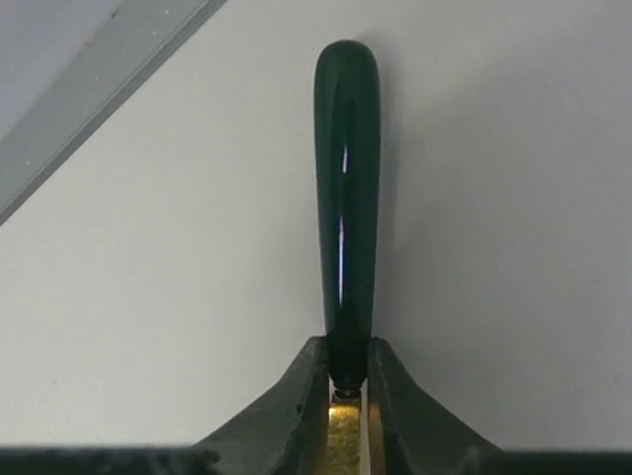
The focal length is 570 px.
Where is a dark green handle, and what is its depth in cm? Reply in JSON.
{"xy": [347, 74], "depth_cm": 12.5}
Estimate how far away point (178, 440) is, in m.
0.19
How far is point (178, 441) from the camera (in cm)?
19.2
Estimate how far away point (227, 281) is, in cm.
17.1
